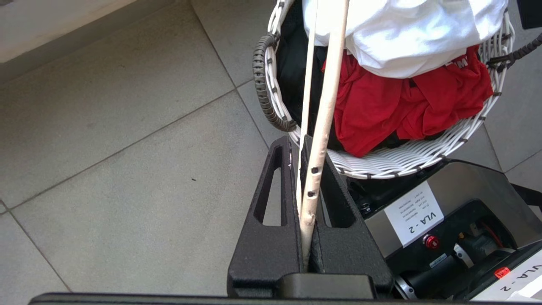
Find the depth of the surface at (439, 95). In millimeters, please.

Maybe 379 mm.

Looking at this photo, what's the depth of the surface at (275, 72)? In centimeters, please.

That's 39.3 cm.

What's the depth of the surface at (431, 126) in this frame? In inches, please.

15.7 in, roughly.

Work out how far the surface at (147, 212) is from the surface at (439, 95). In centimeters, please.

It comes to 65.4 cm.

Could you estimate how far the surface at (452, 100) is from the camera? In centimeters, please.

Depth: 37.9 cm.

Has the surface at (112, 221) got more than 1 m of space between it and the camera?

Nope.

